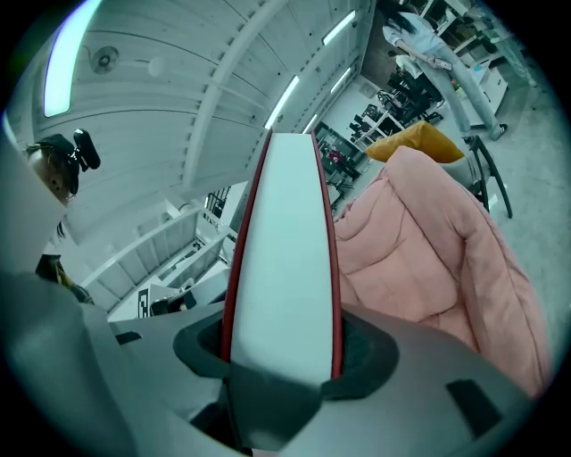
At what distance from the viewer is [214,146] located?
207.4 cm

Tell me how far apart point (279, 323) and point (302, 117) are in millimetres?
5806

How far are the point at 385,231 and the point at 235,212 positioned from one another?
4.573m

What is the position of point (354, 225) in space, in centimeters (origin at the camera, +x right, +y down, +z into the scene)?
(25.1, -2.2, 45.7)

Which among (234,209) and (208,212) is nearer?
(208,212)

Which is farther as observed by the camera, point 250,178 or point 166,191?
point 250,178

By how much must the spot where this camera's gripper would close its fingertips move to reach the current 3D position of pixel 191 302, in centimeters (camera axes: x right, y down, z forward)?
(-10.3, 3.0, 2.1)

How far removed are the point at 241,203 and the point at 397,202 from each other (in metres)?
4.499

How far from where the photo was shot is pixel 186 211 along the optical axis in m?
1.227

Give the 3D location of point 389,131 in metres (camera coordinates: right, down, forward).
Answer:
(2.615, -2.516, 2.418)

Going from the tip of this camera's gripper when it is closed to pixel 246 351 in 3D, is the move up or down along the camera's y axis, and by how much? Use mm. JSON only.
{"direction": "down", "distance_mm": 19}

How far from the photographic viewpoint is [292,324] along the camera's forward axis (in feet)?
0.237

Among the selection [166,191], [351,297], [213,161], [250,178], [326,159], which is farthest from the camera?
[326,159]

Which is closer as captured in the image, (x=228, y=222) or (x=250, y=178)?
(x=250, y=178)

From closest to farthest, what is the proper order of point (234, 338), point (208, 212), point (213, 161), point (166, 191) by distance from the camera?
point (234, 338)
point (208, 212)
point (166, 191)
point (213, 161)

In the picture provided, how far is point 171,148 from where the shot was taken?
4.485 ft

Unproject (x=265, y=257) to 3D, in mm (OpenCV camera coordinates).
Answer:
(-14, 18, 89)

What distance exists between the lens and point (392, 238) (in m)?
0.385

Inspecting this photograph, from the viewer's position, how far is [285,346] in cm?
6.6

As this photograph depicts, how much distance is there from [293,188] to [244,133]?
10.740 ft

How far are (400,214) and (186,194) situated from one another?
9.184 feet

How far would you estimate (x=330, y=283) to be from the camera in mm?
82

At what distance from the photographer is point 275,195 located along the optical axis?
0.349 feet

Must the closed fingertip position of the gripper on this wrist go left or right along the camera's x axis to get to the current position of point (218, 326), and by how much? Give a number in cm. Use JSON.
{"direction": "left", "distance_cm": 3.7}

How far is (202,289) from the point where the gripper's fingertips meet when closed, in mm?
93

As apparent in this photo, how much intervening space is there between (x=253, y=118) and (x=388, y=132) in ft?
10.734

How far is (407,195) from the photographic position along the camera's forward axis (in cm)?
31.8
